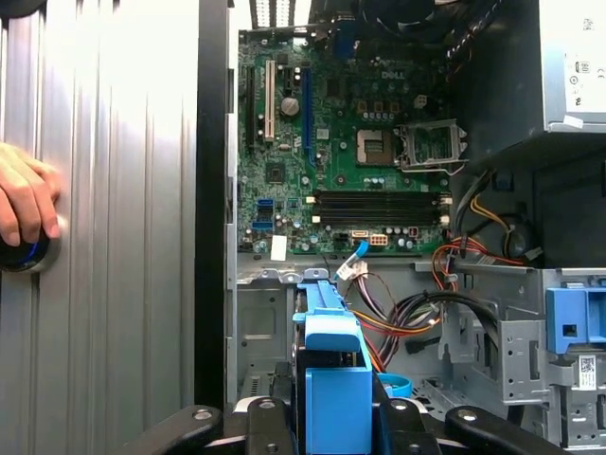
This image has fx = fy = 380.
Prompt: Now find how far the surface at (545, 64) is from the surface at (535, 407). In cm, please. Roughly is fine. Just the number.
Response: 26

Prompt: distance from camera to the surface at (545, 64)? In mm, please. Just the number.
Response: 287

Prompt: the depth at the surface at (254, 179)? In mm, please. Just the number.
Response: 407

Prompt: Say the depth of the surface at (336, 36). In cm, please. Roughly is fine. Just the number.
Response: 41

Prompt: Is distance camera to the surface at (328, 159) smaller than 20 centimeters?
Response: no

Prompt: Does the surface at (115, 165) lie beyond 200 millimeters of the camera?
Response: yes

